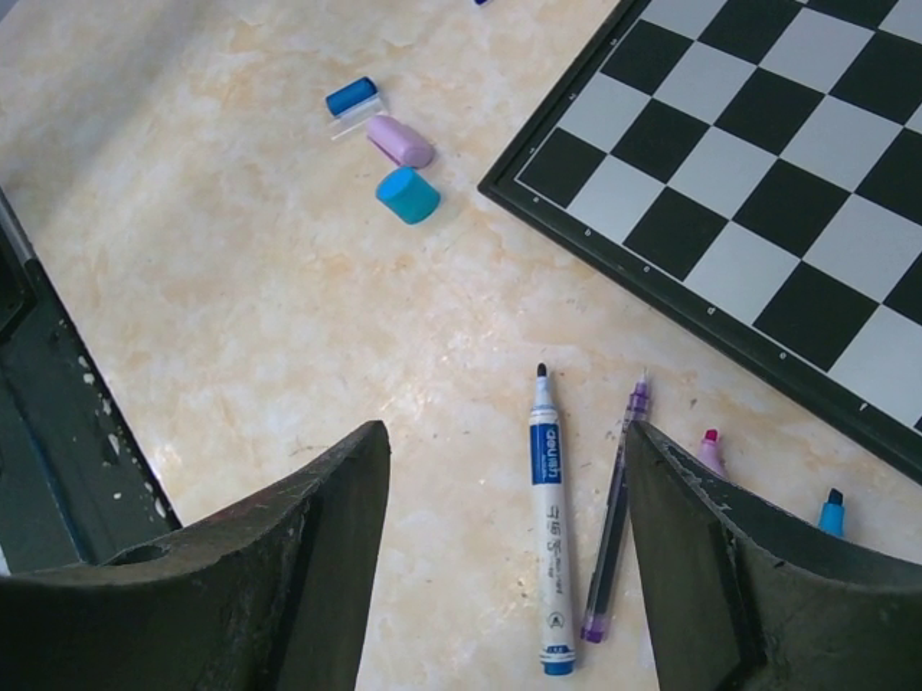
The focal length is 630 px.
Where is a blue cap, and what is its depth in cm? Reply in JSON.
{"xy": [408, 193], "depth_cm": 34.5}
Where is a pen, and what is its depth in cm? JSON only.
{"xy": [594, 629], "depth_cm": 26.7}
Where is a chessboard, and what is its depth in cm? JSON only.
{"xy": [836, 169], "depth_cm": 26.7}
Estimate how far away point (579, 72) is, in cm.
32.8
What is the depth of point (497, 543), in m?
0.301
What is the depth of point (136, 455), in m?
0.403
